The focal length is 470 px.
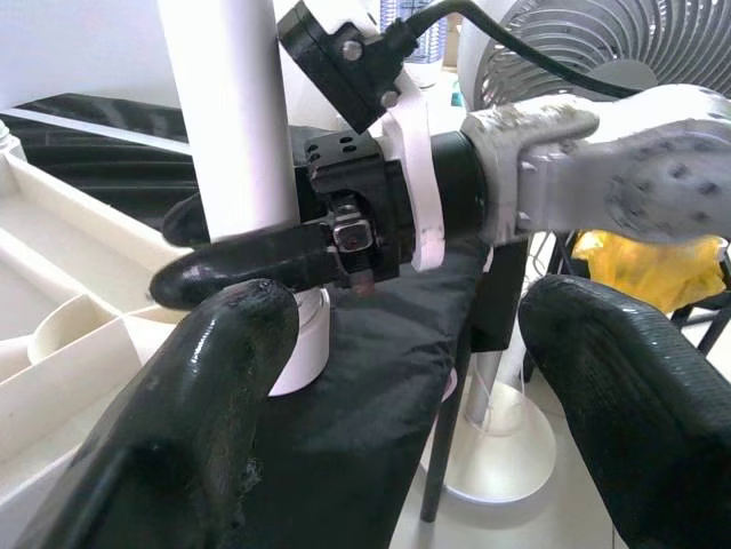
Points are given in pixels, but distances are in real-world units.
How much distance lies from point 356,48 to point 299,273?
82 mm

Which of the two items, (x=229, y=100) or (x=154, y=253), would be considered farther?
(x=154, y=253)

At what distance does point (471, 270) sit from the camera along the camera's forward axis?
13.19 inches

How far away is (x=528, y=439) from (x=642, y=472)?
3.311 feet

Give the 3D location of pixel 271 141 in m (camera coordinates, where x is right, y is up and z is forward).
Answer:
(-0.036, 0.050, 0.170)

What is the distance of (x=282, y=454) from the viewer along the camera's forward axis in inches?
8.50

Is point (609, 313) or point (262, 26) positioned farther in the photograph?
point (262, 26)

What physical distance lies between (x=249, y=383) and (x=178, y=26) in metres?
0.136

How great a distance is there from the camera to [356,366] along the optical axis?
0.260m

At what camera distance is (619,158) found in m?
0.165

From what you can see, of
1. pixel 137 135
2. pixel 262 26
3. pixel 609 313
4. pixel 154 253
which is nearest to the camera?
pixel 609 313

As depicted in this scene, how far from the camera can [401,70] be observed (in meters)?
0.157

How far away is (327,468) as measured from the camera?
0.694 ft

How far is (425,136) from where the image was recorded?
0.169 meters

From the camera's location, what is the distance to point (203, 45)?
0.153 meters

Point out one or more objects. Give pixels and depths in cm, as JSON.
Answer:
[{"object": "fan", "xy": [595, 53], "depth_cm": 35.1}]

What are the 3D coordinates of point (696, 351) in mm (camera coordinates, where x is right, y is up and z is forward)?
(47, -11, 64)

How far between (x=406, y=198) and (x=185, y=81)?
0.090 m
